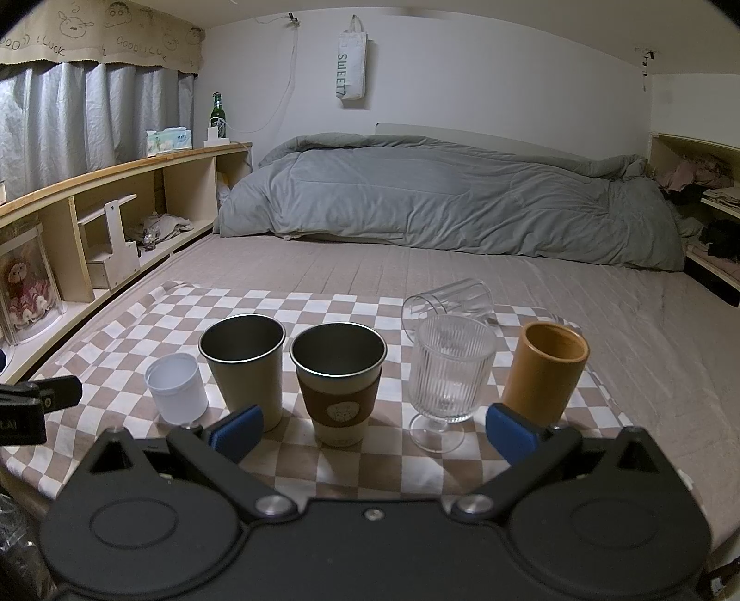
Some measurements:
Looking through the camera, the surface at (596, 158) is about 1282 millimetres away.
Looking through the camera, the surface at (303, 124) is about 1312 millimetres away.
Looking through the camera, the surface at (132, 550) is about 35 millimetres away.
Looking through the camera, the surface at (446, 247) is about 1127 millimetres away.
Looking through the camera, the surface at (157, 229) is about 911 millimetres away.
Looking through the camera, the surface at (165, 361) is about 349 millimetres away.
